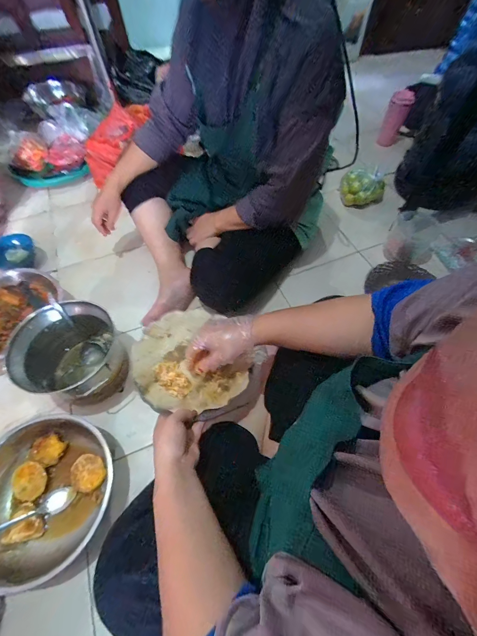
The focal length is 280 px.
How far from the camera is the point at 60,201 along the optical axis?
1016mm

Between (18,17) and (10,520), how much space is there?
1730 mm

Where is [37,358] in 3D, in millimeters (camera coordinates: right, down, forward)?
(-460, 93, 631)

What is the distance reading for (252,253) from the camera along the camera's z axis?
0.745 meters

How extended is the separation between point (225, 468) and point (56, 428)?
0.388 m

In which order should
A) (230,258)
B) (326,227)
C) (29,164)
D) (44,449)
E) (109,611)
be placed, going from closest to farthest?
(109,611) < (44,449) < (230,258) < (326,227) < (29,164)

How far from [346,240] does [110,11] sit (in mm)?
1374

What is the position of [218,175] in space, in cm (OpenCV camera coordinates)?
(-5.1, -36.4, 70.6)

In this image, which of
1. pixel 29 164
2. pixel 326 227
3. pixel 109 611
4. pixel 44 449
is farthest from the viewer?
pixel 29 164

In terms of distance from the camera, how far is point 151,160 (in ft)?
2.369

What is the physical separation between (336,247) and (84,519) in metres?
0.910

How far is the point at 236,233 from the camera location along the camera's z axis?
28.25 inches

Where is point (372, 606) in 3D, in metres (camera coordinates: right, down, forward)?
(0.063, 0.137, 0.131)

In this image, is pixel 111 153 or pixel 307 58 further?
pixel 111 153

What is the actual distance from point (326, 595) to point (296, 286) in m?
0.725

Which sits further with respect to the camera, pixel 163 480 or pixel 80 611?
pixel 80 611

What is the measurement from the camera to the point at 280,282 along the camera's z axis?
0.795m

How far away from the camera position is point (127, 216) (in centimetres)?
85.2

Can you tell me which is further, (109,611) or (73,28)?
(73,28)

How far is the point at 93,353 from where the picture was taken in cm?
67.3

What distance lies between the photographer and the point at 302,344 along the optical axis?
1.450 feet

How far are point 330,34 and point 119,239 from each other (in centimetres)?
72.2

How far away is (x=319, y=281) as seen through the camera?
2.755 ft
